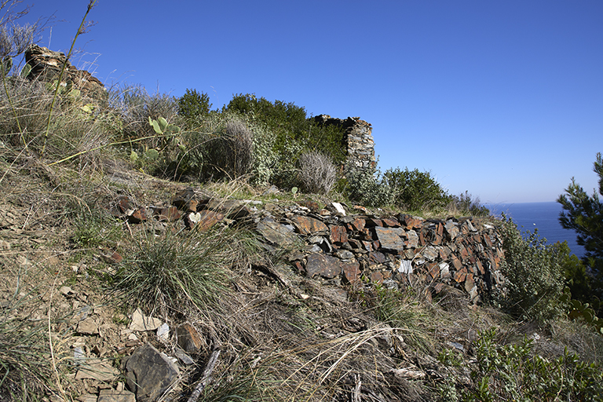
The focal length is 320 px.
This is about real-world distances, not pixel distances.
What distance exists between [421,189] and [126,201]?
19.1 feet

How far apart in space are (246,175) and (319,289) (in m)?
2.83

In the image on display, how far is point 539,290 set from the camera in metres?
5.48

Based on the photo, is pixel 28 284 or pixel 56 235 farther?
pixel 56 235

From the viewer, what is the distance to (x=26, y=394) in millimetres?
1324

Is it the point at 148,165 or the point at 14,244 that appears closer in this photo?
the point at 14,244

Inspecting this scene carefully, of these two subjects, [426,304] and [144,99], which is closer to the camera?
[426,304]

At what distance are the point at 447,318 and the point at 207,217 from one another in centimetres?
282

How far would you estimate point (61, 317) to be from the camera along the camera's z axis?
1800mm

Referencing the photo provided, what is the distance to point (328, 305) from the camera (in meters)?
2.81

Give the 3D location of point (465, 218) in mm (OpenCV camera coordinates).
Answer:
(3313, 357, 6516)

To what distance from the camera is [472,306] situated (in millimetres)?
4941

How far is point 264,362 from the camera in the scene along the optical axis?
6.48ft

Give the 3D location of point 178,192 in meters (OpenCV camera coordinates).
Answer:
(-1.44, -0.10, 3.78)

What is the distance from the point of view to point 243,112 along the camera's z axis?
8102mm

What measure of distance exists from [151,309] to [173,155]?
4.26 meters

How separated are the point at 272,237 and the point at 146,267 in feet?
4.29

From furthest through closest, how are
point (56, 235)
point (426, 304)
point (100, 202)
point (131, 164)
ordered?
point (131, 164), point (426, 304), point (100, 202), point (56, 235)

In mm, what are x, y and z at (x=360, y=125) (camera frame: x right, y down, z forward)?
(1812, -2316, 9844)

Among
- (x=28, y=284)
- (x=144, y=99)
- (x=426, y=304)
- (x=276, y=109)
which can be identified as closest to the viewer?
(x=28, y=284)

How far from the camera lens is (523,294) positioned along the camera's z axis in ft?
18.3

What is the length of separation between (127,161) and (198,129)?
71.6 inches

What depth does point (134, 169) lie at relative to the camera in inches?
188
